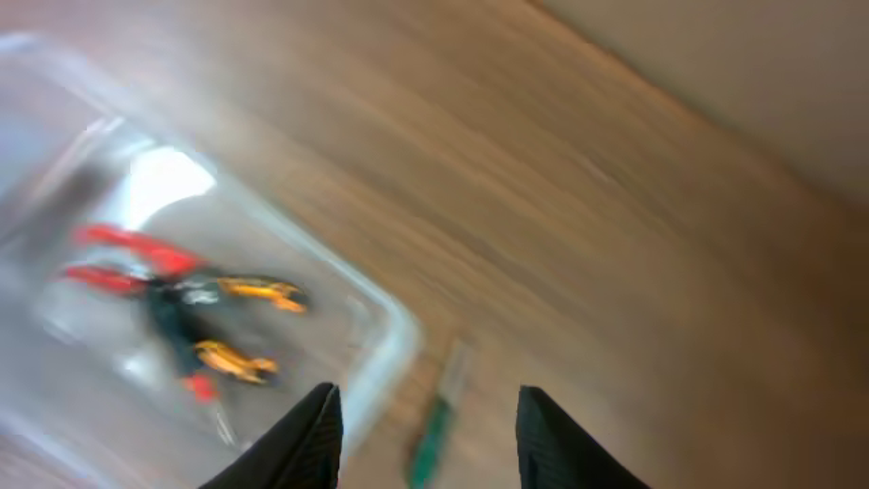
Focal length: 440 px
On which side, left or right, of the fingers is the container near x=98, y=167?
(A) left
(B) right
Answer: A
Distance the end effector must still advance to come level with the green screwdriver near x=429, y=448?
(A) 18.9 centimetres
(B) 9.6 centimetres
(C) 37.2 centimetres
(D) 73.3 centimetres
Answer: A
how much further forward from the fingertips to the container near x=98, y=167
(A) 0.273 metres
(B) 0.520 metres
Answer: A
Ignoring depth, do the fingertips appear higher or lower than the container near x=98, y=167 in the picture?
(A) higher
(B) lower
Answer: B
